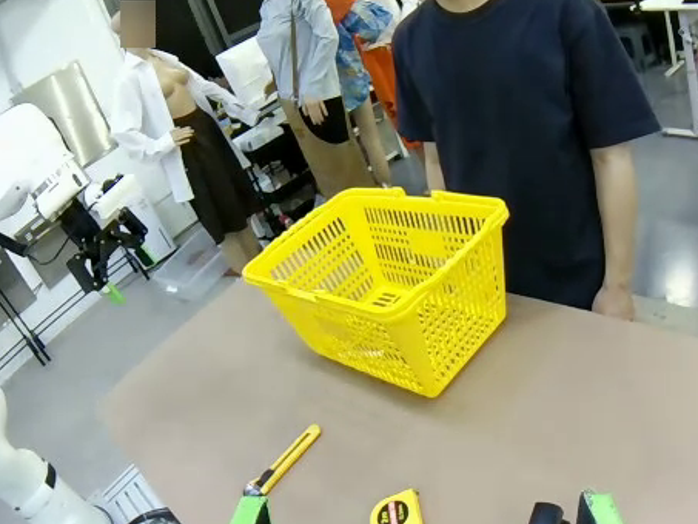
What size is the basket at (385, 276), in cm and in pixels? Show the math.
True size ≈ 35.8 cm
Edge pixels: (257, 285), (505, 297)
Size in pixels = √((505 − 257)² + (297 − 285)²) = 248 px
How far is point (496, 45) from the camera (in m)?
0.72
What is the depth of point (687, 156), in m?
2.92
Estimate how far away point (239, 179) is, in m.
2.39
